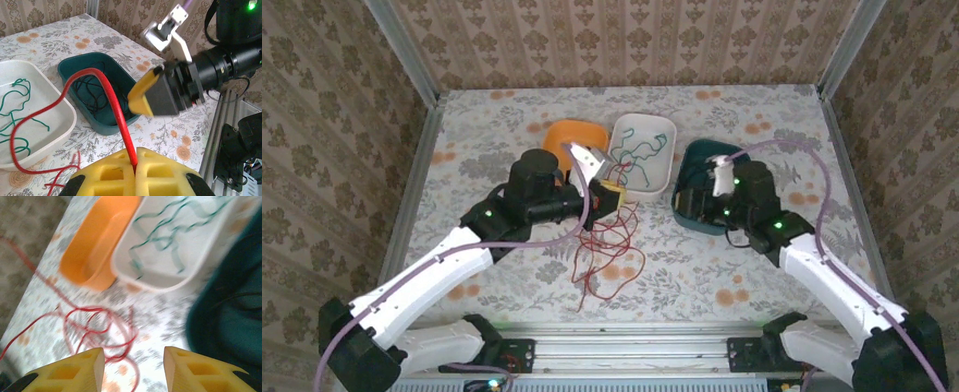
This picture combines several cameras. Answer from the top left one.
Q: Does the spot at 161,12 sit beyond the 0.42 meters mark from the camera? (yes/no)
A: yes
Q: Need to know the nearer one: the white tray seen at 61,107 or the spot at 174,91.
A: the spot at 174,91
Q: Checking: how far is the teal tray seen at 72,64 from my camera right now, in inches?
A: 17.6 inches
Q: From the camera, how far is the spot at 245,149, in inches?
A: 15.2 inches
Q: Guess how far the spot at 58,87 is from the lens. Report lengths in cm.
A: 44.1 centimeters
